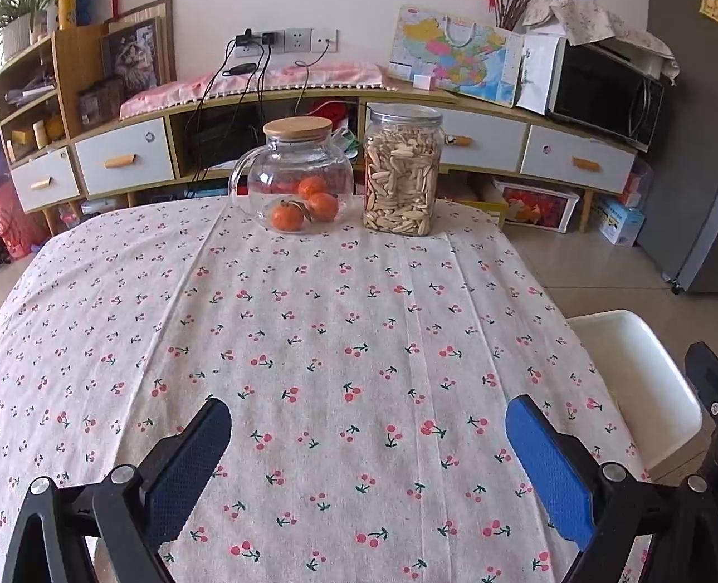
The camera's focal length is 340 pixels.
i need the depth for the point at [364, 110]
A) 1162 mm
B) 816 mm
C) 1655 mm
B
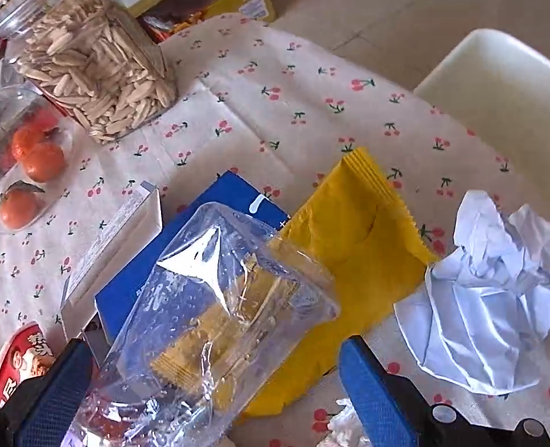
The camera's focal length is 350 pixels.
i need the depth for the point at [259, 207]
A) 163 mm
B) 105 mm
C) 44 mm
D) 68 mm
A
